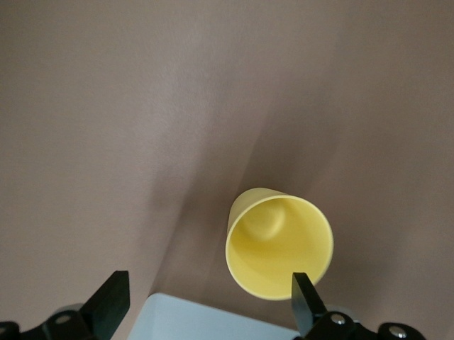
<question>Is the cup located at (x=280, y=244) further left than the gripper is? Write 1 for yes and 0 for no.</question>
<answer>0</answer>
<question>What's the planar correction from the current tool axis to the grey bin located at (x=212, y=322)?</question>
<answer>Left 0.3 in / down 4.1 in.</answer>
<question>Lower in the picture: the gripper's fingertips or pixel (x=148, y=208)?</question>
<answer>The gripper's fingertips.</answer>
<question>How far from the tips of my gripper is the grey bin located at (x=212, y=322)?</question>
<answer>6.1 in.</answer>
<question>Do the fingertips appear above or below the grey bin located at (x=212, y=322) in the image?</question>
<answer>Above.</answer>
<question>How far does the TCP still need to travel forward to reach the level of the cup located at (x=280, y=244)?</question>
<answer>3.5 in.</answer>
